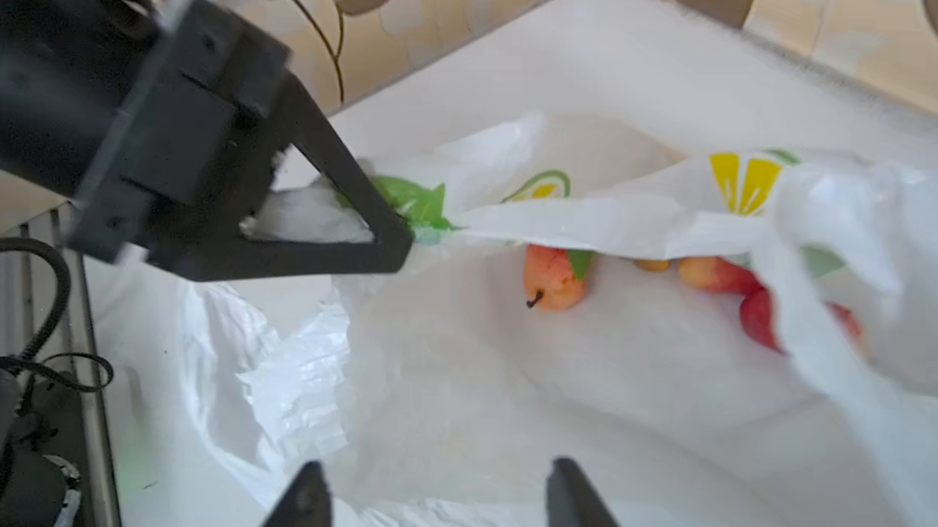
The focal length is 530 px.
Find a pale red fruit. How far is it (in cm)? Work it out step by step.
Location: (550, 283)
Edge pixels: (523, 275), (585, 282)
Size in pixels = √((585 − 523)² + (282 − 275)²) = 62 px
Real size ≈ 4.5 cm
Distance from the camera = focal length × real size / size in pixels = 530 × 4.5 / 62 = 38.5 cm
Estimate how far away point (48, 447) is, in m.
0.386
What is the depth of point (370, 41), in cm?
66.9
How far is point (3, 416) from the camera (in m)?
0.290
